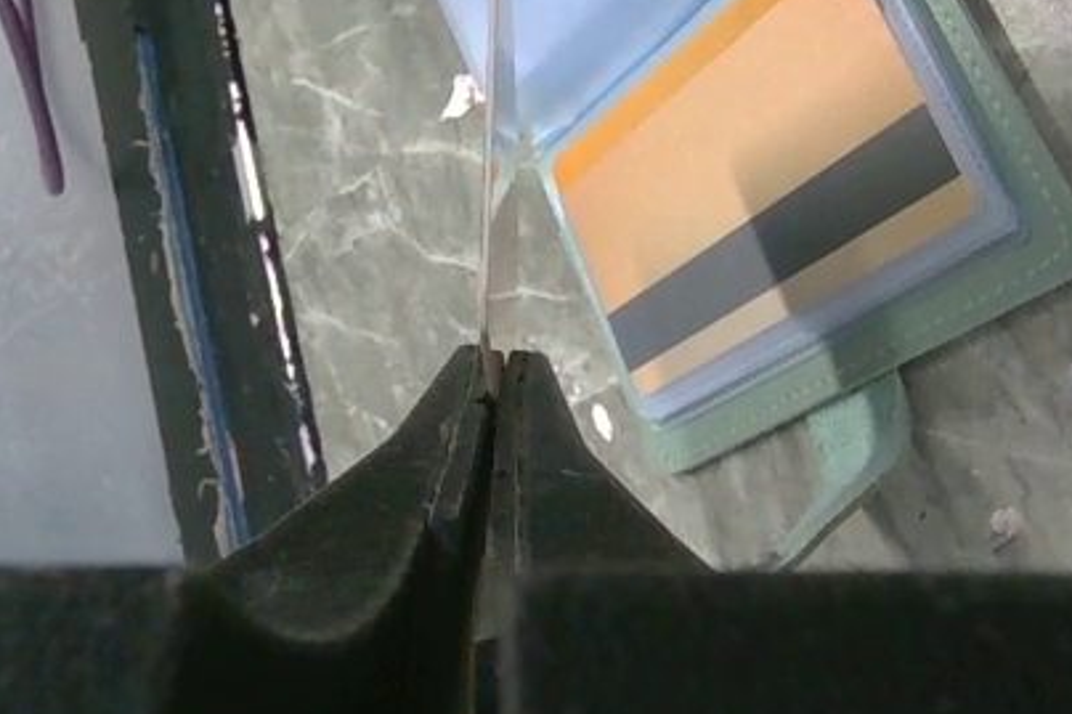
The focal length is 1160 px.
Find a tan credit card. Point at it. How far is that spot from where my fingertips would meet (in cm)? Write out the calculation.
Where the fingertips would meet: pixel (499, 376), depth ≈ 14.9 cm
Tan credit card: pixel (760, 176), depth ≈ 20.4 cm
Forward = object depth − fingertip depth = 20.4 − 14.9 = 5.5 cm
Right of the fingertips ≈ 4.4 cm
Down from the fingertips ≈ -2.8 cm
Total distance = √(forward² + right² + down²) = √(5.5² + 4.4² + (-2.8)²) = 7.6 cm
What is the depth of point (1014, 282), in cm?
17.5
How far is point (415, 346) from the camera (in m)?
0.314
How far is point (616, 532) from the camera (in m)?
0.085
